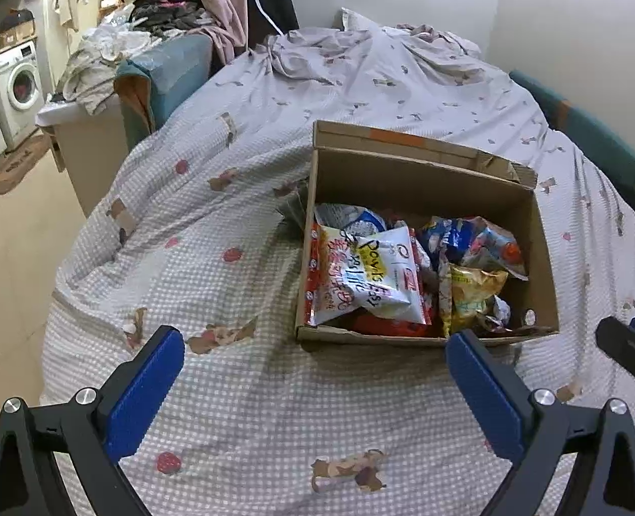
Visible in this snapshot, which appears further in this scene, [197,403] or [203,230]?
[203,230]

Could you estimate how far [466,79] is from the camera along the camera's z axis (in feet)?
3.36

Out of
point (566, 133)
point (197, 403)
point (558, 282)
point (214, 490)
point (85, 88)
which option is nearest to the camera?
point (214, 490)

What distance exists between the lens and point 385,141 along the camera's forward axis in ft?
1.51

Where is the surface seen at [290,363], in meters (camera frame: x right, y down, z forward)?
(-0.026, 0.102, 0.289)

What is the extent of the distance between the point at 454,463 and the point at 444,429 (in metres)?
0.04

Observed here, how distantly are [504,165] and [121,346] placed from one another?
551 millimetres

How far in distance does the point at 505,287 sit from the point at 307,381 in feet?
0.93

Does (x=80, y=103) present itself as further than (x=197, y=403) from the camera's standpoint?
Yes

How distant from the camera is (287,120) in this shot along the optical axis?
0.58 m

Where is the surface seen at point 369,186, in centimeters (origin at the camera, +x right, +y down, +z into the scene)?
(6.0, -8.3, 34.8)

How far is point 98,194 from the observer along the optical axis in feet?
2.39

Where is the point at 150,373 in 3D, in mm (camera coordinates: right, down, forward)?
(-52, 37, 83)

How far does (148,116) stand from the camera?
15.65 inches

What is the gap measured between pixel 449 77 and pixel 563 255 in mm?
980

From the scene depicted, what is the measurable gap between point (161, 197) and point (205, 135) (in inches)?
5.35

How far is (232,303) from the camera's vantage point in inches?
13.16

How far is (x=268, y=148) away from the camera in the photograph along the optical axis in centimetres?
49.7

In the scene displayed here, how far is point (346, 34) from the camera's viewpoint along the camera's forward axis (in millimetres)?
1070

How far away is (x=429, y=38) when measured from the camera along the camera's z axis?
112.1 centimetres

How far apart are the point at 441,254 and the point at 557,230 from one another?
376mm

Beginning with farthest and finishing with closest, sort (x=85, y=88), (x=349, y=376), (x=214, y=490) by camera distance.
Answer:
(x=85, y=88) > (x=349, y=376) > (x=214, y=490)
